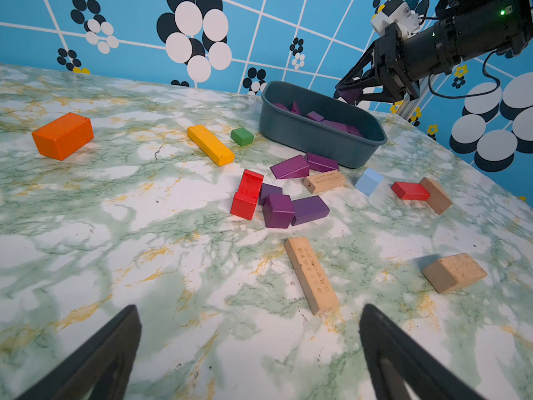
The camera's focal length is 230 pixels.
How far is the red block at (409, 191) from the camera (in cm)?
42.7
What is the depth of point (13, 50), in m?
0.408
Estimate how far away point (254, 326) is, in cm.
20.0
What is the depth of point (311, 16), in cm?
53.5
